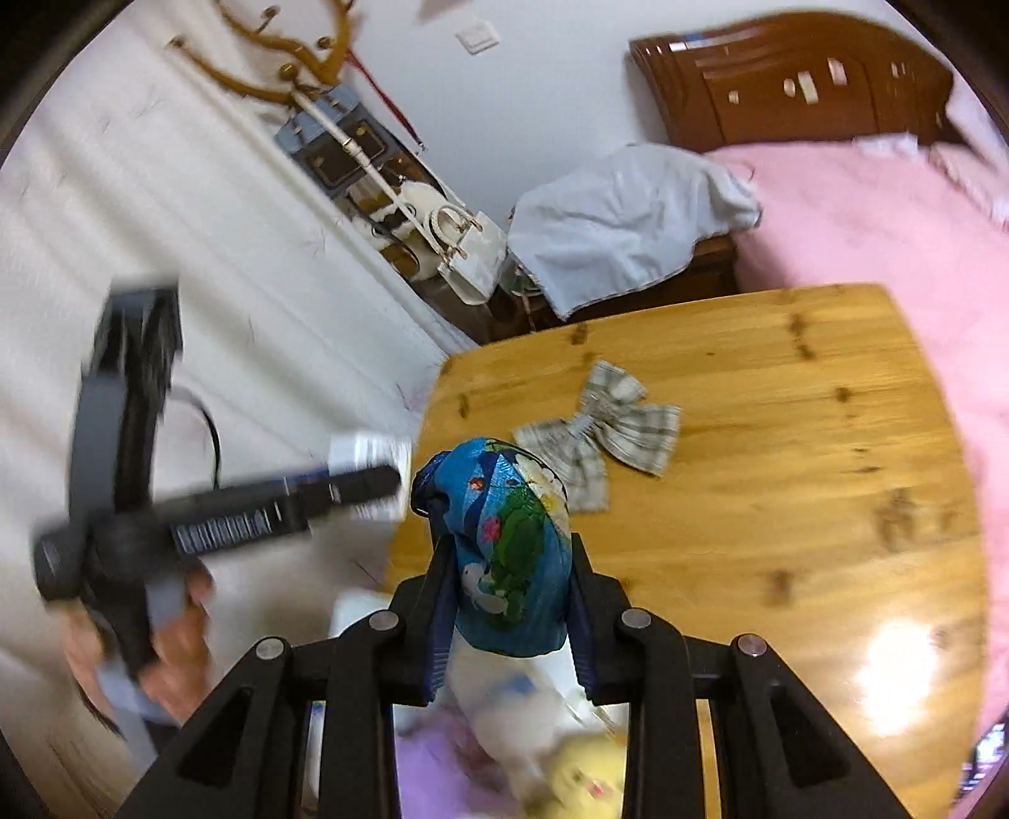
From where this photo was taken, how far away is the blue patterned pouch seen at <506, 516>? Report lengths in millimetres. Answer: 102 millimetres
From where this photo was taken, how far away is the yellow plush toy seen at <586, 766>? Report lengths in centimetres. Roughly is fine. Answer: 20 centimetres
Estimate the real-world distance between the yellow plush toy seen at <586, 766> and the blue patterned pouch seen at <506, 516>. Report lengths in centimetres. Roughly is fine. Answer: 23 centimetres
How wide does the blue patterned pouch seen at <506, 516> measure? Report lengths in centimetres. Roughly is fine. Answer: 3 centimetres
